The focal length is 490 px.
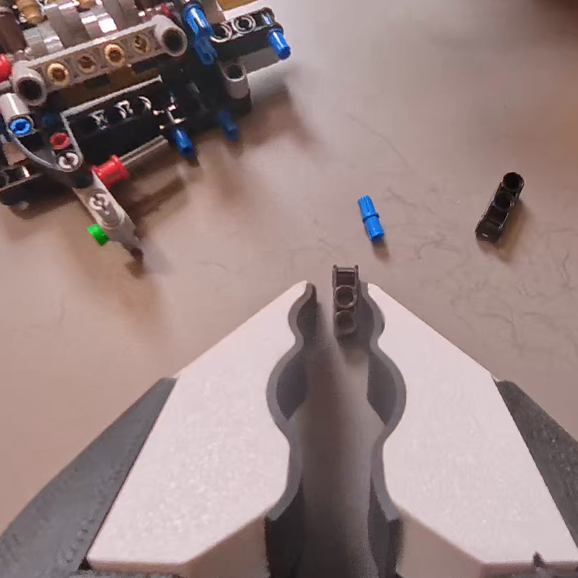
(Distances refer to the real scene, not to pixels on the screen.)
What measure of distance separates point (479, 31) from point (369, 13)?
42 millimetres

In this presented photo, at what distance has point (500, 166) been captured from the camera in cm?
16.9

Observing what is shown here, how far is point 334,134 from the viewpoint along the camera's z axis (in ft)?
0.580

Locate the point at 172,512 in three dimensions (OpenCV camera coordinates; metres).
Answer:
(-0.016, 0.033, 0.070)

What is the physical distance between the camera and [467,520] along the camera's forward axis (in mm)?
64

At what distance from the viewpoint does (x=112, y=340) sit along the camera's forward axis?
0.155 metres

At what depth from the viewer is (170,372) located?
15.1cm

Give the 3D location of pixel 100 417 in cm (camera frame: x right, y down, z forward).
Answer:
(-5.4, 3.9, 14.7)

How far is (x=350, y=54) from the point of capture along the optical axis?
0.188m

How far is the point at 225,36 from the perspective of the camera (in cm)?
16.4

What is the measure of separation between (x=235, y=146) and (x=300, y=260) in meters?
0.048

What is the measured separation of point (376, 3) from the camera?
19.5cm

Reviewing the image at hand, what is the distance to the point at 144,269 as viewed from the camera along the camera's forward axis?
0.163 metres

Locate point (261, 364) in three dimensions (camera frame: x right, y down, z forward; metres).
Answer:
(-0.005, 0.016, 0.100)
